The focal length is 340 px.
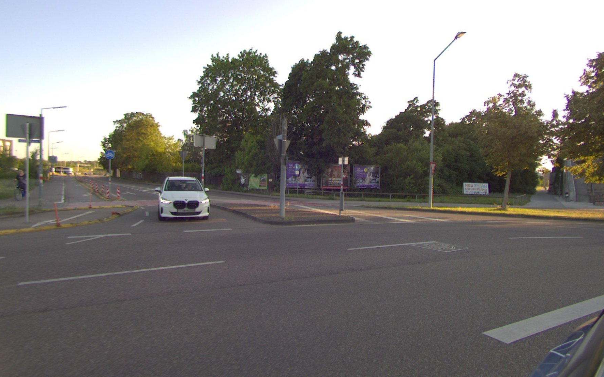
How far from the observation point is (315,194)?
98.2ft

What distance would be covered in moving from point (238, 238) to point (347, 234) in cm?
320

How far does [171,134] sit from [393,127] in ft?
133

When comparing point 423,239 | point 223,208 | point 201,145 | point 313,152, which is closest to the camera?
point 423,239

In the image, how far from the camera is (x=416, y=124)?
165 feet

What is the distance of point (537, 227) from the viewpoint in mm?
13050

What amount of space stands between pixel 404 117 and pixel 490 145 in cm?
2931

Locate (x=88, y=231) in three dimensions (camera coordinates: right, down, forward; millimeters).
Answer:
(-5995, 1156, 9280)

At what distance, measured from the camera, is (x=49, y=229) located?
31.1 ft

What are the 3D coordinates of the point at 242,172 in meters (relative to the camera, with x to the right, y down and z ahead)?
(-6.76, -1.77, 38.02)

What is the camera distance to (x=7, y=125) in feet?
52.2

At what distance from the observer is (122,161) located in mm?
64726

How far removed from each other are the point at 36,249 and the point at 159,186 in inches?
247

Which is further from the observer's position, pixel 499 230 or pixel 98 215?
pixel 98 215

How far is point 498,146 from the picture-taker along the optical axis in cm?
2168

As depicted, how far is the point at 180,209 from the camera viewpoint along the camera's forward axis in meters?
11.8

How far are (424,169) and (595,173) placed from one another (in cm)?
1505

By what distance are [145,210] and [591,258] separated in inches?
596

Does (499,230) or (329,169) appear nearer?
(499,230)

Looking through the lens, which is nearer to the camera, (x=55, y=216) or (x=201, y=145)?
(x=55, y=216)

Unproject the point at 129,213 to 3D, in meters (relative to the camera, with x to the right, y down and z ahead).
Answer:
(-7.27, 1.00, 14.00)

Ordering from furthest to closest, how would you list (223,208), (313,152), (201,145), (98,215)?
(313,152) → (201,145) → (223,208) → (98,215)

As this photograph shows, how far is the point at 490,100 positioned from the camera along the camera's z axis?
24.4 m
